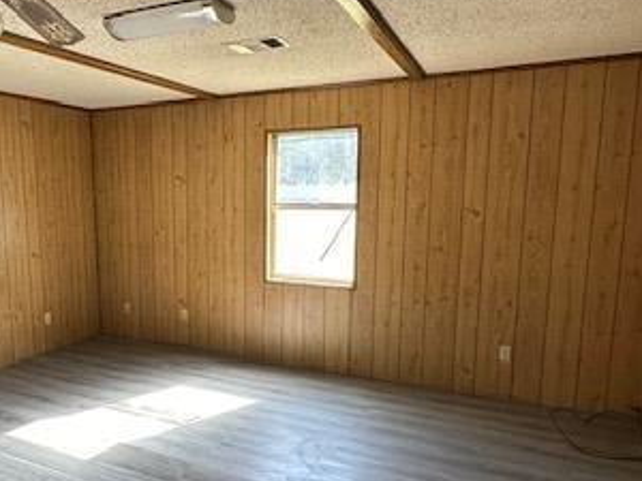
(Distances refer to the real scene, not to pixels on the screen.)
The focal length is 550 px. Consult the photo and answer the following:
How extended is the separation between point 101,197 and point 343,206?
241cm

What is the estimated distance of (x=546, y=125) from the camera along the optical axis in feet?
12.8

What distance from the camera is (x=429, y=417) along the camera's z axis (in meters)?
3.66

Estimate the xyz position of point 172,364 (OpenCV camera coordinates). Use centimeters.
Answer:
(-127, 105, 445)

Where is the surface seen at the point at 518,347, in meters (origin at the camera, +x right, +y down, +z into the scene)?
(1.25, 0.73, 4.04)

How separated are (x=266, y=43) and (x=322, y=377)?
8.18 feet

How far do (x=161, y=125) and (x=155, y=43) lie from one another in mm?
1996

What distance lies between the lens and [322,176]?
14.7 feet

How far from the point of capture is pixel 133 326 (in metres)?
5.16

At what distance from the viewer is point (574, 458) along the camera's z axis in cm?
323

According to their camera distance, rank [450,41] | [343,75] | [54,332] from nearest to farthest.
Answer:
[450,41]
[343,75]
[54,332]

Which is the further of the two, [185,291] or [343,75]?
[185,291]

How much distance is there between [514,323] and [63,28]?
10.9 feet

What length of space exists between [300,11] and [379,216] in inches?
78.0

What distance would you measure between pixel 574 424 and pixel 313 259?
2062 millimetres

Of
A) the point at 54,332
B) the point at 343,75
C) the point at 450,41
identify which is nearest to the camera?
the point at 450,41

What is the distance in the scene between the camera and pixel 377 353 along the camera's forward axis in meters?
4.34

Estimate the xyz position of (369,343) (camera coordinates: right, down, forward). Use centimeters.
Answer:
(31, 80, 436)

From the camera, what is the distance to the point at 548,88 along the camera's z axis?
390cm

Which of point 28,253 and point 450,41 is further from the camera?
point 28,253

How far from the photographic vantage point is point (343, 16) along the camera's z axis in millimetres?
2650

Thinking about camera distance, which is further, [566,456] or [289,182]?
[289,182]

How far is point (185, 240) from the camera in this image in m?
4.88
